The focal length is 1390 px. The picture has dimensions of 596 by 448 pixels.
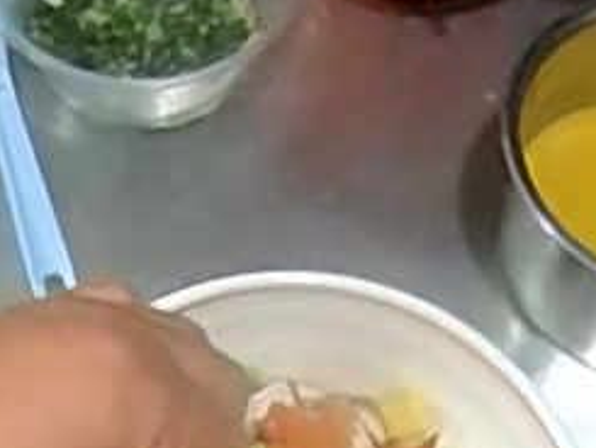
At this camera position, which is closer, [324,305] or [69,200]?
[324,305]

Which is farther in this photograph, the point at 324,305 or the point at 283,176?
the point at 283,176

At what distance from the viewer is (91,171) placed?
2.039 feet

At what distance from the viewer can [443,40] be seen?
659 millimetres

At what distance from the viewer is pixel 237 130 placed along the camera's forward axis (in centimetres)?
63.0

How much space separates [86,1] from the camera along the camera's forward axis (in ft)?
2.133

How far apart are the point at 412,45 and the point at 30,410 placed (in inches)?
13.90

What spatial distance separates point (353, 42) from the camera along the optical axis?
65.7cm

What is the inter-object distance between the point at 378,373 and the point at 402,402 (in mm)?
14

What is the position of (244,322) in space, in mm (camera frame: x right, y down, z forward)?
(-19, 35, 499)

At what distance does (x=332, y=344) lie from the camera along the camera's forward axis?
50.4cm

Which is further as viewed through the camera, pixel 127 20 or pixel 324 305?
pixel 127 20

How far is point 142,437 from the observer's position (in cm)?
35.7

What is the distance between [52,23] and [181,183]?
97 mm

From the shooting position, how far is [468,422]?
1.651 ft

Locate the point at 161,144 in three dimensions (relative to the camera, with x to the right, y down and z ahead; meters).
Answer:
(-0.061, -0.036, 0.625)

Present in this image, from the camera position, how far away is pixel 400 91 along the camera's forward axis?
634 millimetres

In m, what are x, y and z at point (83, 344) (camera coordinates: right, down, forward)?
(-0.055, 0.031, 0.363)

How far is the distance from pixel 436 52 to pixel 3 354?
34.0cm

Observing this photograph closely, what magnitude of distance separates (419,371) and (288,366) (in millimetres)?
47

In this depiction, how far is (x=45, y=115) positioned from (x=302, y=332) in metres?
0.182
